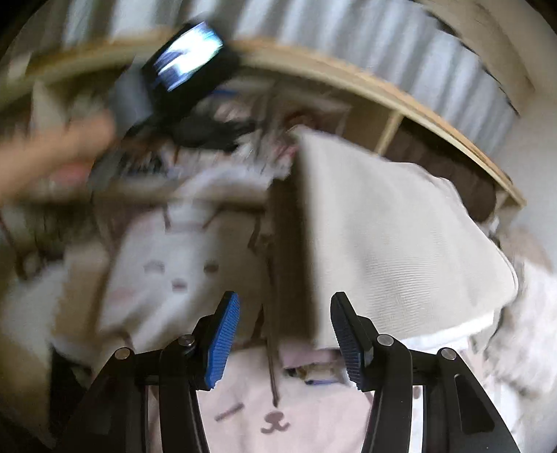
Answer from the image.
Query: What is the distance between the camera and pixel <164, 117>? Round it. Say it as you would aloud.
Result: Sixteen centimetres
Query: What distance is pixel <282, 87> from the camera at? Round it. Say it as you would aloud.
Result: Thirty-six centimetres
Query: Please determine whether pixel <304, 89> is closer to the camera than pixel <204, 285>.
Result: No
Query: From the camera's point of view, which is nearer: pixel <386, 127> or pixel <100, 286>?
Result: Pixel <100, 286>
Query: Has pixel <262, 332> got more than 10 centimetres of space between it and the camera?
Result: Yes
Query: Work out how far pixel <164, 117> is from pixel <100, 286>. Round it. Say it as you would aloud.
Result: Twenty-eight centimetres
